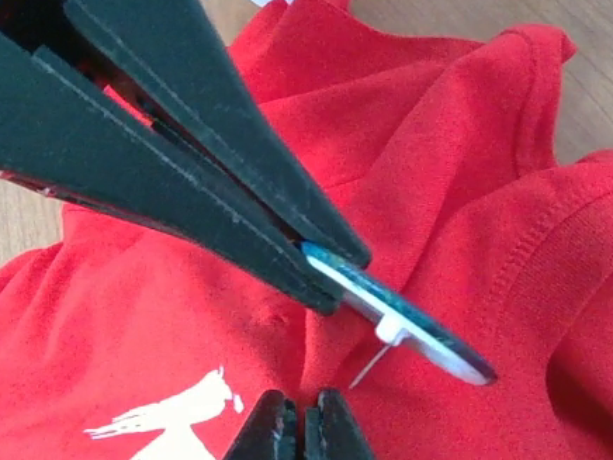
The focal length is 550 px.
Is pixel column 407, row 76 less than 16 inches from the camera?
Yes
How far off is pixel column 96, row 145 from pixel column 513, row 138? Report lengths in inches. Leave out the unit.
5.6
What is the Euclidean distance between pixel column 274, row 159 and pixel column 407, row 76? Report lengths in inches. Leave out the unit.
5.2
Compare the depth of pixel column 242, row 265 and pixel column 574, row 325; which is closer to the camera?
pixel column 242, row 265
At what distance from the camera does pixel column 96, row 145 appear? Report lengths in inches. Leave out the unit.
3.1
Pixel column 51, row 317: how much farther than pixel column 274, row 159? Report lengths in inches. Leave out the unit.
3.9
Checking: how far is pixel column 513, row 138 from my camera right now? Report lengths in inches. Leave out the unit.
7.1
